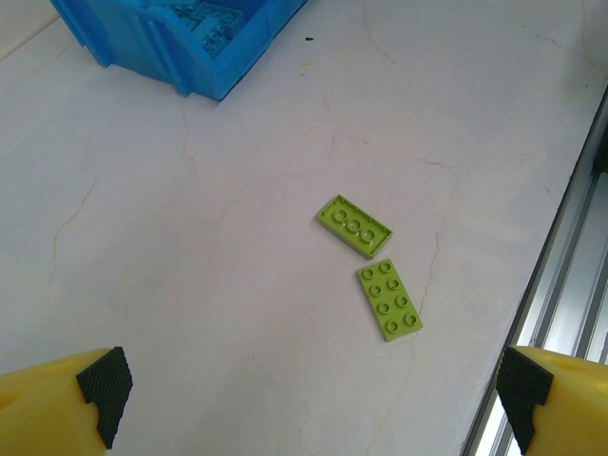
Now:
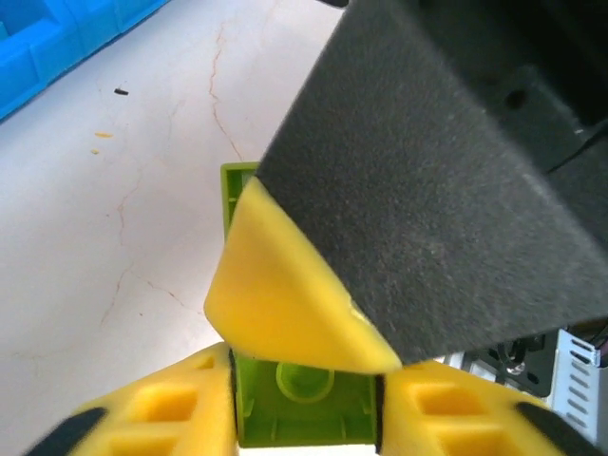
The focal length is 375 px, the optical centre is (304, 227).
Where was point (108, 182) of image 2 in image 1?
[314, 89]
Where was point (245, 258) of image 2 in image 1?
out of view
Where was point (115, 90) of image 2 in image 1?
[305, 38]
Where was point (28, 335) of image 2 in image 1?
[291, 166]
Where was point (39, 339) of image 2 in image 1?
[297, 167]
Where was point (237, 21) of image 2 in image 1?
out of view
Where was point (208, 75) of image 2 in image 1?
[361, 17]
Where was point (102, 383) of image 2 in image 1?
[334, 186]
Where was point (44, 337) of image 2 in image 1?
[299, 166]
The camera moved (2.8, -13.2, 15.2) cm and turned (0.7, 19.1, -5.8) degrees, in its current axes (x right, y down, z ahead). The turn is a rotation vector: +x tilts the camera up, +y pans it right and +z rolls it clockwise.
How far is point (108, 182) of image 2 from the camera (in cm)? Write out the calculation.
Same point in image 1: (314, 89)
Lens distortion: small
With the camera's turn undone = (314, 89) rotated by (-0.7, -19.1, 5.8) degrees = (200, 84)
Parallax in y = 84 - 182 = -98 px
Pixels from centre = 84 - 227 = -143 px
Depth = (focal length * move down - pixels from centre * move ahead) / parallax = (375 * (-13.2) - (-143) * 15.2) / (-98) = (-4950 - (-2173.6)) / (-98) = -2776.4 / (-98) = 28.3 cm
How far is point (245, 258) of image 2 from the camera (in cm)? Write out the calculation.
Same point in image 1: out of view, so can't triangulate
Estimated depth: about 6.5 cm
